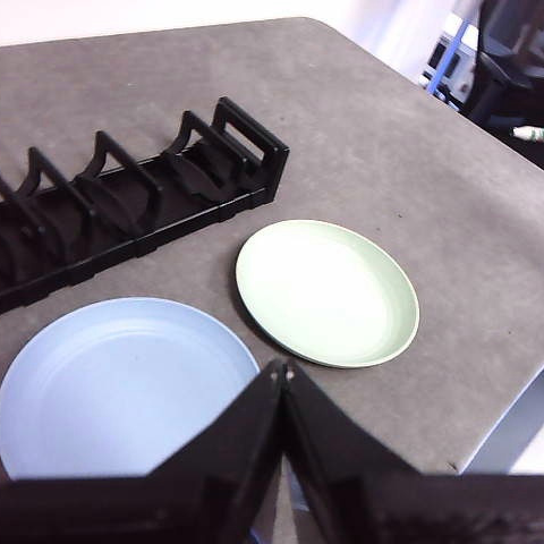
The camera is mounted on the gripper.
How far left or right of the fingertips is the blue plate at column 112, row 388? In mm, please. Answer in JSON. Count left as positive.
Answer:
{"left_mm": 139}
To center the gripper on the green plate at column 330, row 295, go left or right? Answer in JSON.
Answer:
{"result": "right"}
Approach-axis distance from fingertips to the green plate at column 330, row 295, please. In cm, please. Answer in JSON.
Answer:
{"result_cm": 40.1}
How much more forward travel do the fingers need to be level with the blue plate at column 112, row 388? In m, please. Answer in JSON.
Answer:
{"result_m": 0.250}
